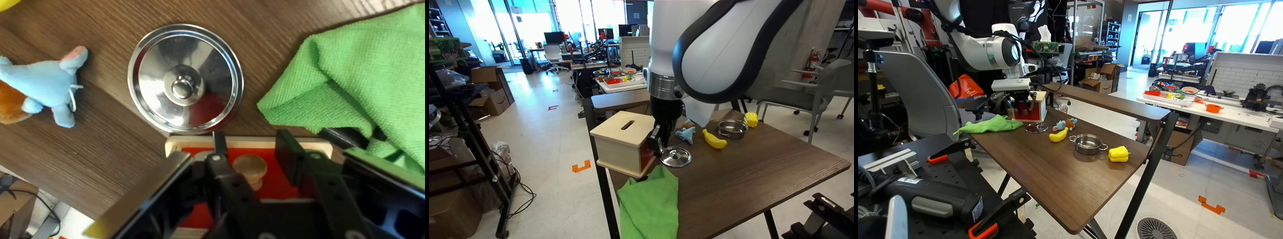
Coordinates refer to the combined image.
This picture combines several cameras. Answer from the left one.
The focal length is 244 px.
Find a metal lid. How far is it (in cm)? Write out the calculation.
Pixel: (156, 72)
Endpoints: (127, 79), (243, 79)
Apparent size = 243 - 127 = 116 px
Actual size ≈ 10.1 cm
Distance from the camera = focal length × actual size / apparent size = 244 × 10.1 / 116 = 21.2 cm
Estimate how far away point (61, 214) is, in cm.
128.5
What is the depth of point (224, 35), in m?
0.189
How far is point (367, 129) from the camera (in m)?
0.195
